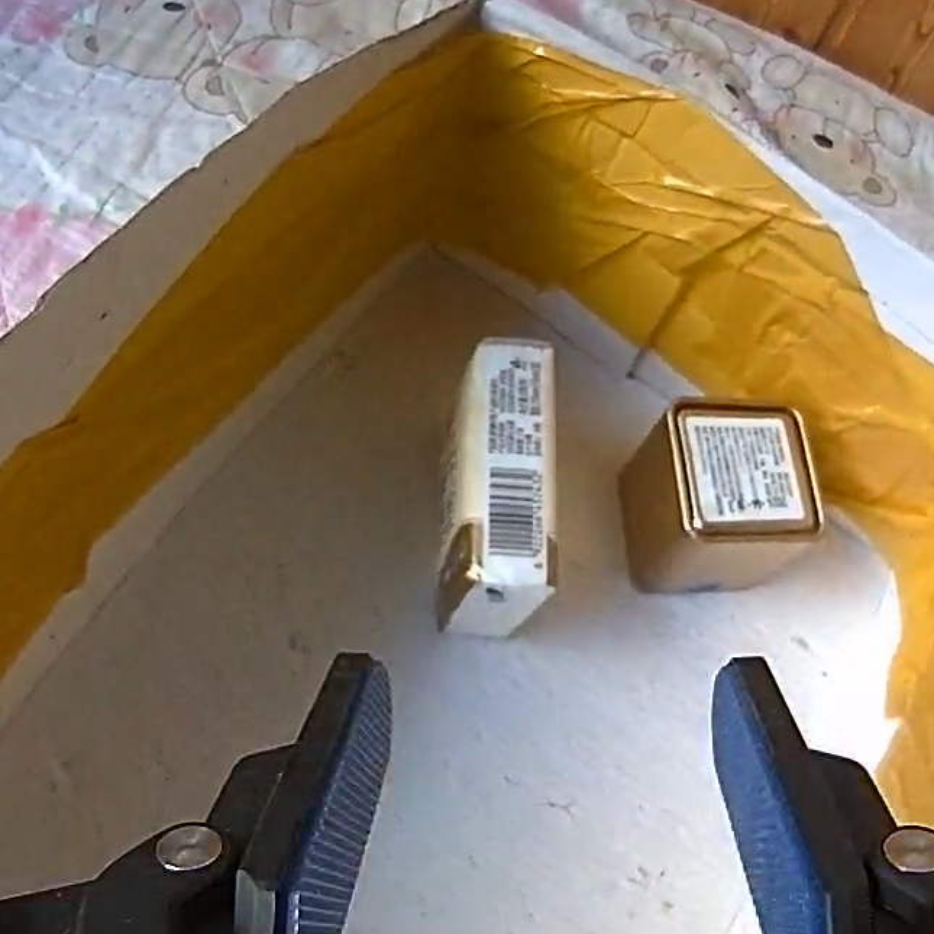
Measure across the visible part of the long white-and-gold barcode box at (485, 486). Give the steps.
Actual size ≈ 3.0 cm
Edge pixels: (445, 484), (555, 491)
Size in the image = √((555 − 445)² + (491 − 484)²) = 110 px
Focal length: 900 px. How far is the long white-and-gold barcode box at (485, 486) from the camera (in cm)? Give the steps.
Depth = focal length × actual size ÷ size in the image = 900 × 3.0 ÷ 110 = 24.5 cm
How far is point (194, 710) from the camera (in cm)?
23.8
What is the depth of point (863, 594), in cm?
30.8
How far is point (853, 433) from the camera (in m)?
0.282
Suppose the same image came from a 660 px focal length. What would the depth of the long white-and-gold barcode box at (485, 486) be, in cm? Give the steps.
Depth = focal length × actual size ÷ size in the image = 660 × 3.0 ÷ 110 = 18.0 cm
